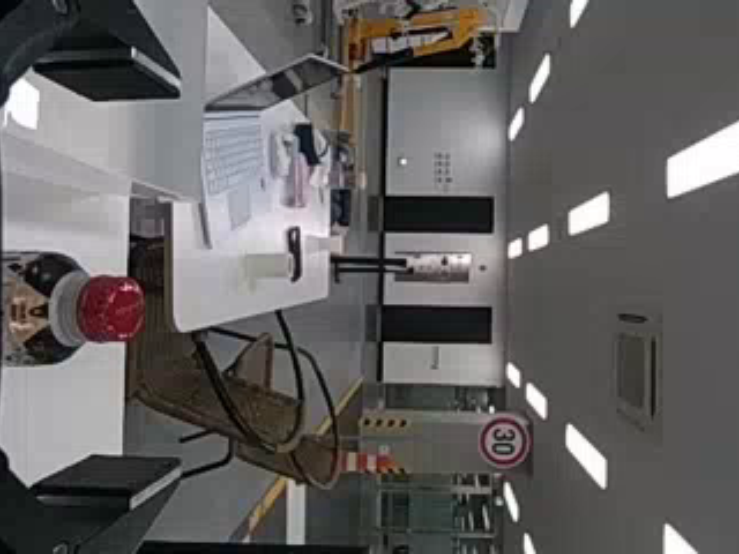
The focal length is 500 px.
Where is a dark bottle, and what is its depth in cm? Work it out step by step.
Position in the image: (68, 308)
Opposite edges: (72, 259), (72, 354)
Size in the image = 354 − 259 = 95 px
Physical size ≈ 5.5 cm
Distance = focal length × physical size ÷ size in the image = 500 × 5.5 ÷ 95 = 28.9 cm
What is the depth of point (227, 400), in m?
1.094
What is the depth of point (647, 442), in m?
3.593
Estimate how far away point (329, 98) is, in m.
5.294
